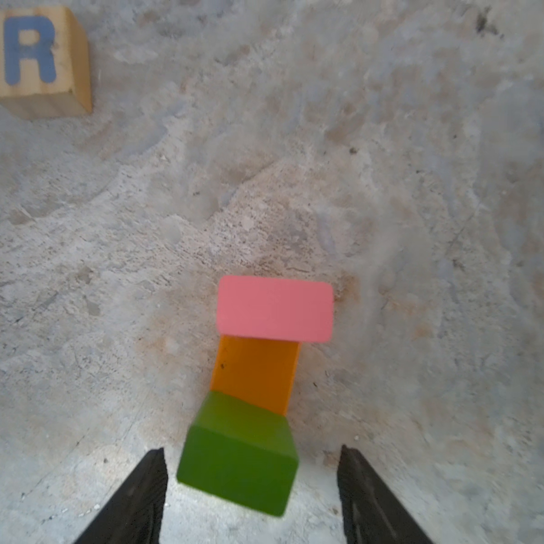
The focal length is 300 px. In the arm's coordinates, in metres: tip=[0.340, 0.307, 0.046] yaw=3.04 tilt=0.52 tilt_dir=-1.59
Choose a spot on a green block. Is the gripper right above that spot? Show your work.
Green block: at (240, 461)
Spot straight below the gripper: (247, 468)
Error right in the picture ≈ 0.000 m
Error up in the picture ≈ 0.010 m
Picture right, in the arm's axes = (cos(yaw), sin(yaw)) = (cos(3.04), sin(3.04)) = (-0.995, 0.101)
Picture up, in the arm's axes = (-sin(yaw), cos(yaw)) = (-0.101, -0.995)
Move = error right × picture right + error up × picture up = 0.000 × (-0.995, 0.101) + 0.010 × (-0.101, -0.995) = (-0.001, -0.010) m
New position = tip + move = (0.340, 0.307) + (-0.001, -0.010) = (0.339, 0.297) m
Distance to move = √((-0.001)² + (-0.010)²) = 0.010 m
Lined up (within 0.02 m)? 0.010 < 0.02, so yes
